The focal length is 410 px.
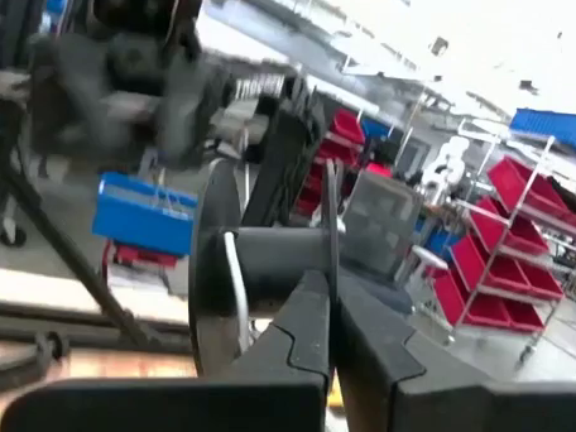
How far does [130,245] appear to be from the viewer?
2.014m

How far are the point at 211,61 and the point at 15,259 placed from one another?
2.241 metres

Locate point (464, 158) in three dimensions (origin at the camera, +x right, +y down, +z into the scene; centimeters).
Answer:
(155.7, -50.7, 359.9)

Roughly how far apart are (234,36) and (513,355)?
172.05 inches

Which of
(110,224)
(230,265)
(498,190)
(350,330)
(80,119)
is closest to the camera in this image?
(350,330)

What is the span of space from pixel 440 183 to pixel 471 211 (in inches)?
15.59

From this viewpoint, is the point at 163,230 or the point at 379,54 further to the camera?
the point at 379,54

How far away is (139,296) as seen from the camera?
72.3 cm

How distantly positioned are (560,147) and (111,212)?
9.885ft

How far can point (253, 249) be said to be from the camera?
125 mm

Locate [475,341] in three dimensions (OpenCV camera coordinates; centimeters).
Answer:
(163.5, 109.6, 352.0)

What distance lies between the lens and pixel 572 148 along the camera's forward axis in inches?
111.72

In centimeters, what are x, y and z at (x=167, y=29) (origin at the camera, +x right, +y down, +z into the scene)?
(-6.9, -10.7, 23.6)

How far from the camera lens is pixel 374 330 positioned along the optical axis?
72 millimetres

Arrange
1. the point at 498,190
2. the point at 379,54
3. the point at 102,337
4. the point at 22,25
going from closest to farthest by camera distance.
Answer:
the point at 22,25 → the point at 102,337 → the point at 498,190 → the point at 379,54

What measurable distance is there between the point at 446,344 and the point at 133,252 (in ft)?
7.833

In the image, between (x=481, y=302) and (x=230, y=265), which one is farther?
(x=481, y=302)

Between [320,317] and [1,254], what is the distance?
7.904ft

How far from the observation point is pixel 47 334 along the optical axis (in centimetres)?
52.5

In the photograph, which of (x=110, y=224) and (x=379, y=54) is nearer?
(x=110, y=224)

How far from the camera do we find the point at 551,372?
3599mm

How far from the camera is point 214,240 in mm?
122

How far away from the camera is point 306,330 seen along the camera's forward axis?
0.071 m
